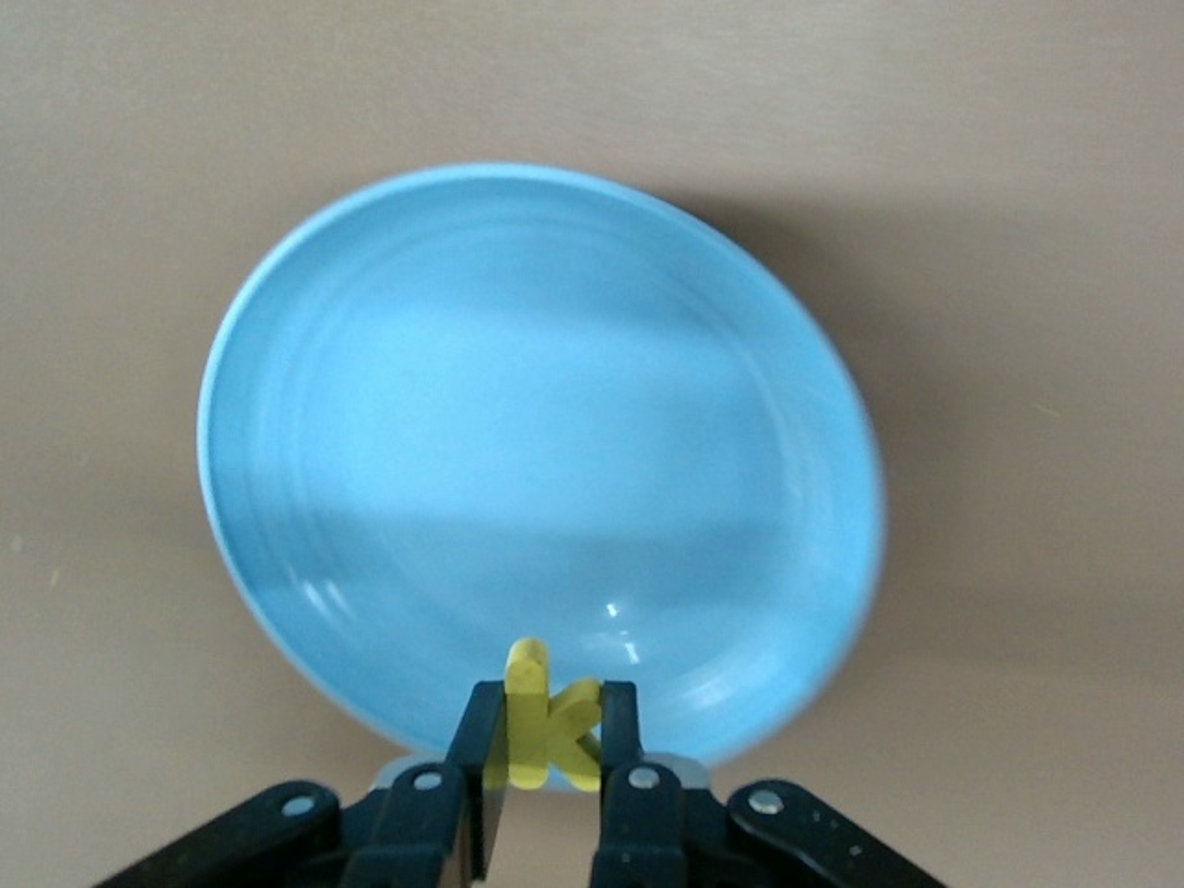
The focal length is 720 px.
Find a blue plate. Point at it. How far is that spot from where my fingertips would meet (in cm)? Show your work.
Where the fingertips would meet: pixel (552, 723), depth ≈ 16.4 cm
Blue plate: pixel (511, 406), depth ≈ 20.9 cm
Forward = object depth − fingertip depth = 20.9 − 16.4 = 4.5 cm
Right of the fingertips ≈ -1.5 cm
Down from the fingertips ≈ -7.6 cm
Straight-line distance = √(forward² + right² + down²) = √(4.5² + (-1.5)² + (-7.6)²) = 9.0 cm
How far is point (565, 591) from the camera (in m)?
0.23
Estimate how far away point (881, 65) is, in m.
0.17
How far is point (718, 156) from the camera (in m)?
0.18
